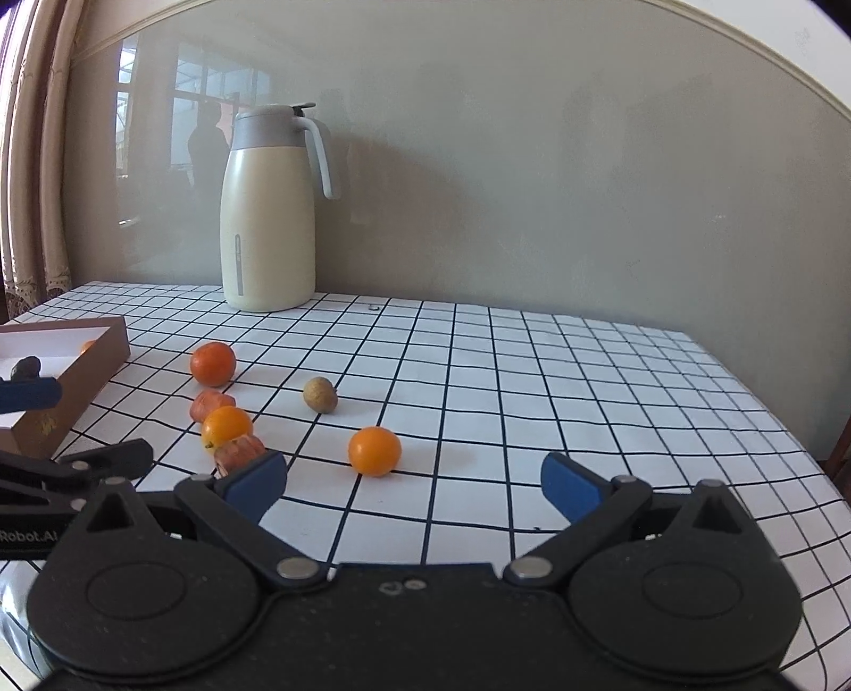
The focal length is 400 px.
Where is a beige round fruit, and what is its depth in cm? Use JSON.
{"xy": [320, 395], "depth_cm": 29.6}
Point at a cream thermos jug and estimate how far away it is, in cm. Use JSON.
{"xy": [269, 213], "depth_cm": 44.8}
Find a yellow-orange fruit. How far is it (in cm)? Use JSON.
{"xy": [226, 426], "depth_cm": 23.3}
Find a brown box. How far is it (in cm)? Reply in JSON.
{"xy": [96, 362], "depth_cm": 28.9}
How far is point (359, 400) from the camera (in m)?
0.33
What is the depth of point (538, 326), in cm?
51.7
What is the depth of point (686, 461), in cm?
26.3
